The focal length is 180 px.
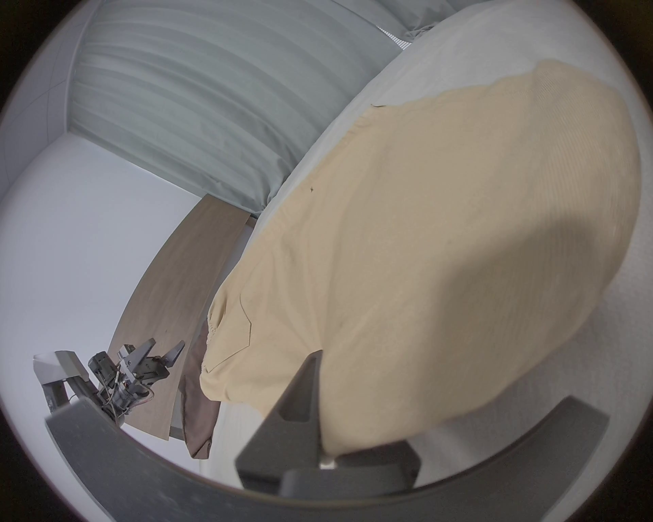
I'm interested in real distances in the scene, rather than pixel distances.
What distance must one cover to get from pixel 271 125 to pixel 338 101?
1.331 feet

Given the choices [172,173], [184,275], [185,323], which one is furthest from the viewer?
[172,173]

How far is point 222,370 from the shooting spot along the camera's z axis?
0.194 m

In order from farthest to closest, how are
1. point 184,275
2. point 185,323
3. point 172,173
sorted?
point 172,173 → point 184,275 → point 185,323

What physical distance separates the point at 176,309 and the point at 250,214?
85.4 cm

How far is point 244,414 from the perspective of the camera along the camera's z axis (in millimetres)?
161

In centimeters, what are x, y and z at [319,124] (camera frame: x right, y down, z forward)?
(-3.6, -77.5, 84.1)

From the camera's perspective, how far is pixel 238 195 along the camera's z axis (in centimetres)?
119.5

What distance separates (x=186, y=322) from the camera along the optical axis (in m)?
0.719

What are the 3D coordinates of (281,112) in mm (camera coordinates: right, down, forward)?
(-247, -827, 783)

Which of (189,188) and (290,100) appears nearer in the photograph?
(290,100)

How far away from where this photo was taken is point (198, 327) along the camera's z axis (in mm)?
750

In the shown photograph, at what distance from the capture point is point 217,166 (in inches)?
39.99

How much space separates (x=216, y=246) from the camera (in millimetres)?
1019

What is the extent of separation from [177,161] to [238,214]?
63.4 cm

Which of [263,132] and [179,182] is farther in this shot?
[179,182]

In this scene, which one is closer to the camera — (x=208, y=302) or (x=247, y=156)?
(x=208, y=302)

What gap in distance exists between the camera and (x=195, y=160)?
954mm

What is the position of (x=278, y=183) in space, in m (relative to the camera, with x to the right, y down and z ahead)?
(-0.318, -0.531, 1.107)

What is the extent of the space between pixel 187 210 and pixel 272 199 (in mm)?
655

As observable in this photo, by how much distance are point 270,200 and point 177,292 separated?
2.792 feet

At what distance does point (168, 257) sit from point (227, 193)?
633 millimetres

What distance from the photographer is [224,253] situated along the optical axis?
103.1 cm
